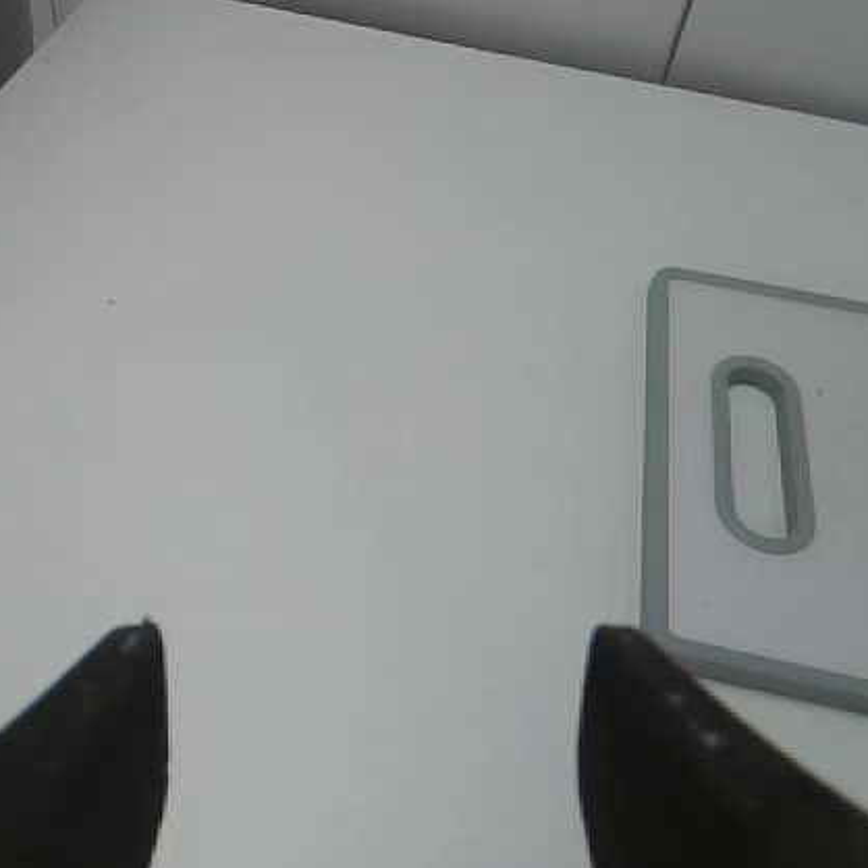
- the board @ (858, 597) left-right offset from the jaws: Right 19.4 cm.
- the board @ (858, 597) along-axis offset from the jaw tips: 25.5 cm.
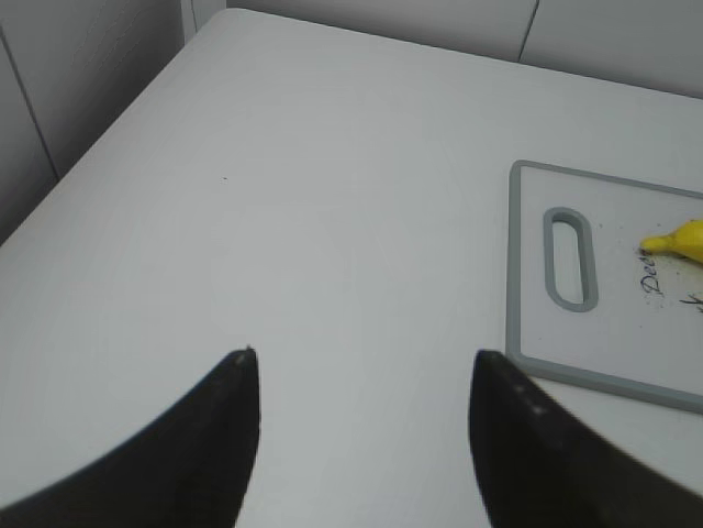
- the board @ (623, 336) left-right offset from the jaws: Right 19.5 cm.
- the board @ (623, 336) along-axis offset from the jaw tips: 25.3 cm.
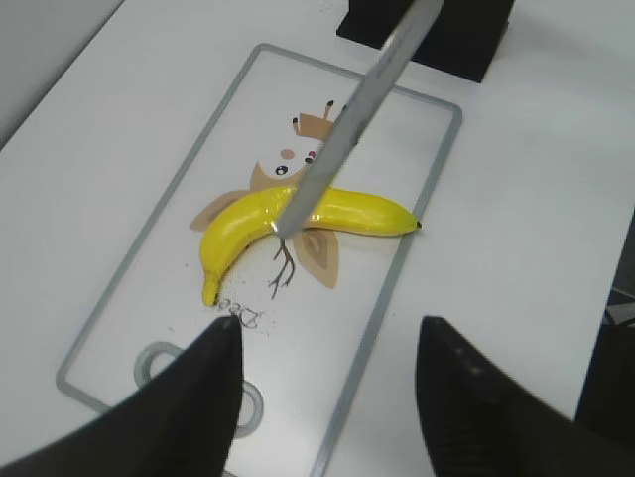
- the black stand @ (459, 47) left-right offset from the jaws: Right 13.2 cm.
- the black stand @ (459, 47) along-axis offset from the jaw tips: 40.9 cm.
